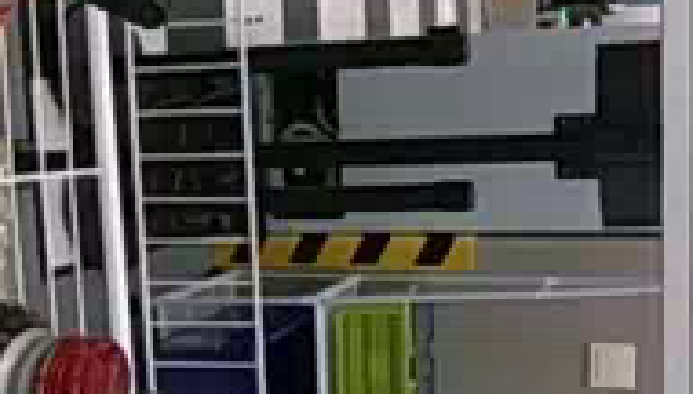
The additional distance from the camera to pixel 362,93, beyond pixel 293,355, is 0.3 metres.
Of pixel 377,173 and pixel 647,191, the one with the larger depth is pixel 377,173.
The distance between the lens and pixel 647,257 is 2.0 metres.
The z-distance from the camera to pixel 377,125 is 2.3 metres.
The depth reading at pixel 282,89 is 2.3 metres.
